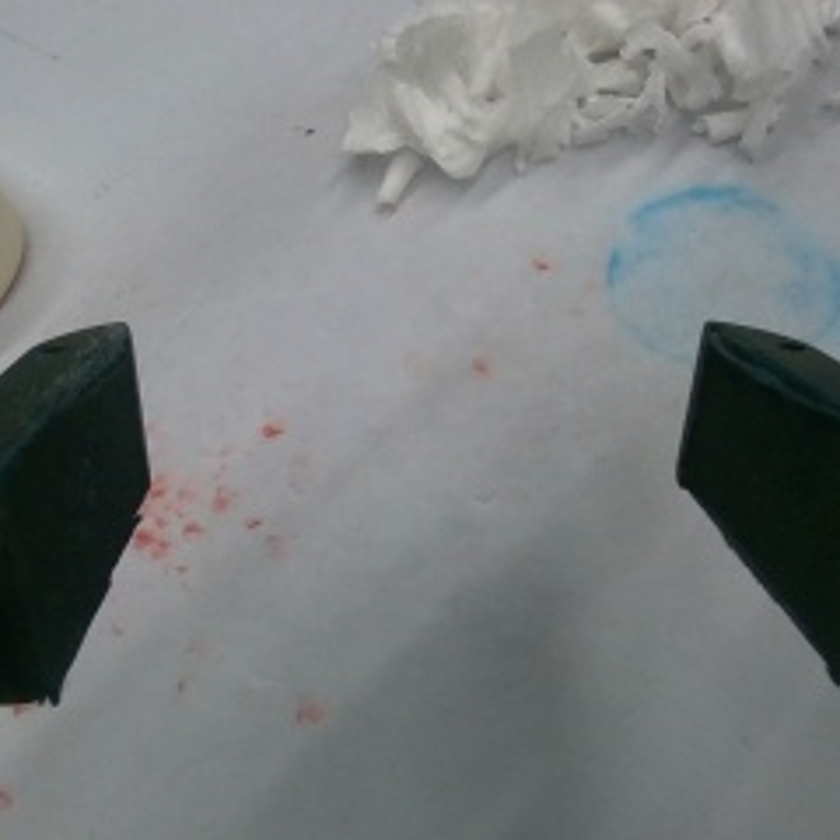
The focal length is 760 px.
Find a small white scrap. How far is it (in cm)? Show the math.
Location: (530, 78)
Endpoints: (354, 110), (829, 46)
Apparent span = sqrt((829 - 354)**2 + (110 - 46)**2) = 479 px
Physical span ~ 11.8 cm
Depth = focal length * physical span / apparent span = 760 * 11.8 / 479 = 18.7 cm
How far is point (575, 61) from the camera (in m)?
0.196
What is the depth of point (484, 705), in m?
0.123
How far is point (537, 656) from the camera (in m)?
0.125
